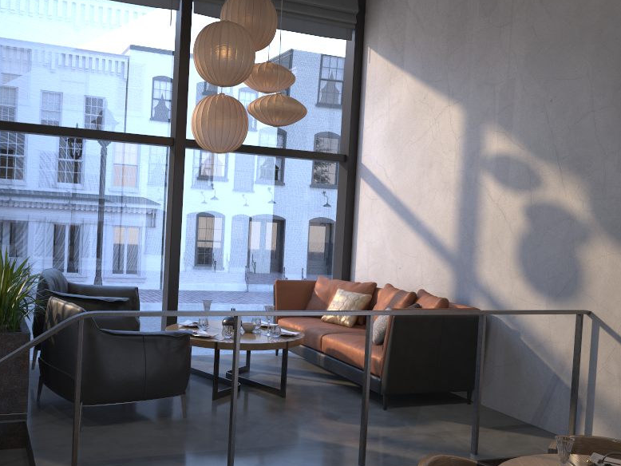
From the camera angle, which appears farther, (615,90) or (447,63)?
(447,63)

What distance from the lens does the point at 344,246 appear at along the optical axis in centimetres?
732

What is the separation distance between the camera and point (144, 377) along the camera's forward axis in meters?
4.30

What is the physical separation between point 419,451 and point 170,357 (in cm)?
163

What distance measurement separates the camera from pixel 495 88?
545 centimetres

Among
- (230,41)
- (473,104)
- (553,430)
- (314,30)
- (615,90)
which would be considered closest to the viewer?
(615,90)

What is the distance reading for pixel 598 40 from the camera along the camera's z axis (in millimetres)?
4582

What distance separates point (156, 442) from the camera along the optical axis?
159 inches

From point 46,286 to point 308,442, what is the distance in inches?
97.1

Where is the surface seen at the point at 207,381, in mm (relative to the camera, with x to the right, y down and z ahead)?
(-825, 1191, 5649)

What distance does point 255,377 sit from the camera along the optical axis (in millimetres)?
5895

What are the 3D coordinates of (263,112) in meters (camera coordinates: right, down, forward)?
(-0.36, -0.91, 5.39)

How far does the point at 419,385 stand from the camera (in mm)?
5147

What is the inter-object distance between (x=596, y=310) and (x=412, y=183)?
7.57 ft

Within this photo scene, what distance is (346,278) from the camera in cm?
734

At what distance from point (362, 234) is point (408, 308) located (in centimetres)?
216

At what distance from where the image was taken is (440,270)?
5968 millimetres

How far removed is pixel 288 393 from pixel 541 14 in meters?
3.31

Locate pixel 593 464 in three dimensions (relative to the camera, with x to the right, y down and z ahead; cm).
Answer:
(124, 101, 312)

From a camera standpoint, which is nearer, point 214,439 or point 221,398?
point 214,439

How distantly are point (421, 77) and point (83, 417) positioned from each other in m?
4.01

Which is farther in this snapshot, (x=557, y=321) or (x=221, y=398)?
(x=221, y=398)

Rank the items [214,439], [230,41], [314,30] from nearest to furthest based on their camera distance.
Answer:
[214,439]
[230,41]
[314,30]
